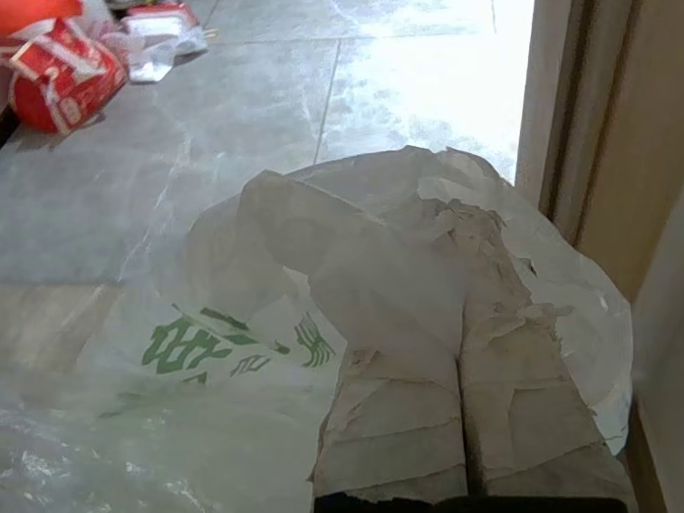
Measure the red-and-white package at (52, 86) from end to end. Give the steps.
True size ~ 25.9 cm
Endpoints: (20, 118), (97, 42)
Size in the image = sqrt((97 - 20)**2 + (118 - 42)**2) = 108 px
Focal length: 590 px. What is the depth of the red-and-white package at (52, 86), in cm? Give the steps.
Distance = focal length * true size / size in the image = 590 * 25.9 / 108 = 141.5 cm
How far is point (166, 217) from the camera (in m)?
1.174
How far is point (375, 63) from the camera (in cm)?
147.8
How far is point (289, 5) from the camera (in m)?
1.716
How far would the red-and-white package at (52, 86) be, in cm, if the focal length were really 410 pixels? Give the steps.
Distance = focal length * true size / size in the image = 410 * 25.9 / 108 = 98.3 cm
